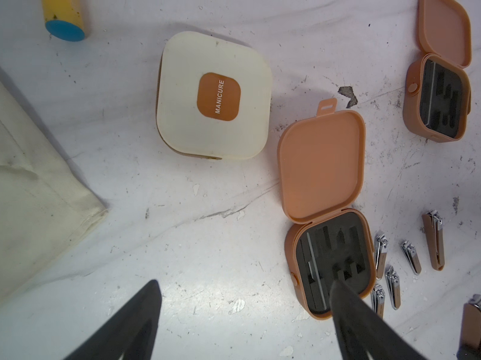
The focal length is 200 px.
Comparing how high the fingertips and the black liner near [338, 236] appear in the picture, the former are lower.
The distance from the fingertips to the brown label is 6 inches.
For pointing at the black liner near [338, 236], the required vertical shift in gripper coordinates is down.
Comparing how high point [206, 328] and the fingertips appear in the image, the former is lower.
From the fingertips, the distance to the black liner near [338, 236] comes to 7 inches.
